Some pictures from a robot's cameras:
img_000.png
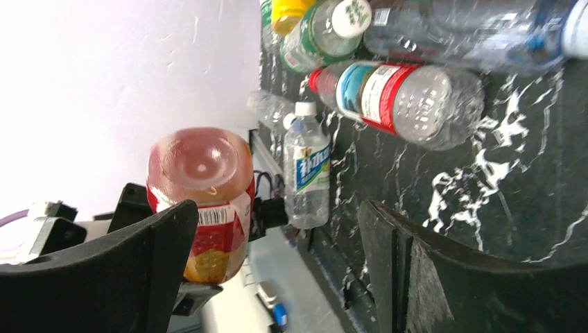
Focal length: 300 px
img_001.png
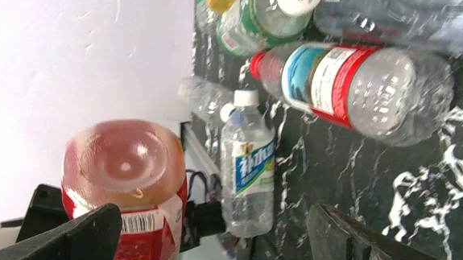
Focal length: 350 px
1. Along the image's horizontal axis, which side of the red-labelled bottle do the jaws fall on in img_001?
right
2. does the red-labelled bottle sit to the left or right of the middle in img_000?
left
